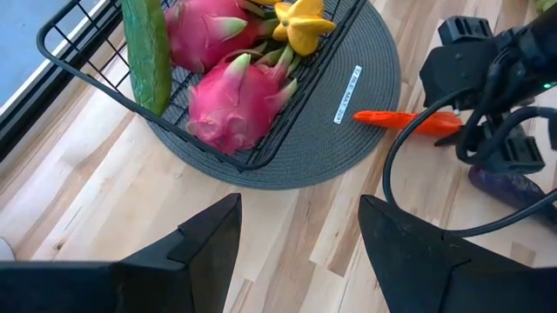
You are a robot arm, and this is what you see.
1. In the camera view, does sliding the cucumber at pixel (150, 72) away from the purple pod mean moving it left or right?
left
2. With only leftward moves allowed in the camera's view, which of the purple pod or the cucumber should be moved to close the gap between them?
the purple pod
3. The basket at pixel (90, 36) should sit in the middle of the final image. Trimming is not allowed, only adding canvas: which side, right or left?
left
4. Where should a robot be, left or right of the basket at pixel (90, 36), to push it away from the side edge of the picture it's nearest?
left
